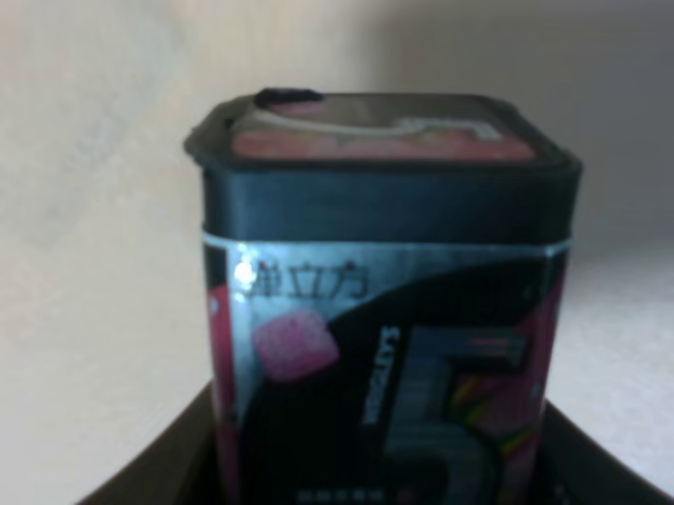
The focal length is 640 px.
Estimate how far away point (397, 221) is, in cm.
6.7
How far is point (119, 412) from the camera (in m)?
0.178
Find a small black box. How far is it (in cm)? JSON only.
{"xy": [384, 317], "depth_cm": 7.1}
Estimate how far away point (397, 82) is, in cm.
14.1
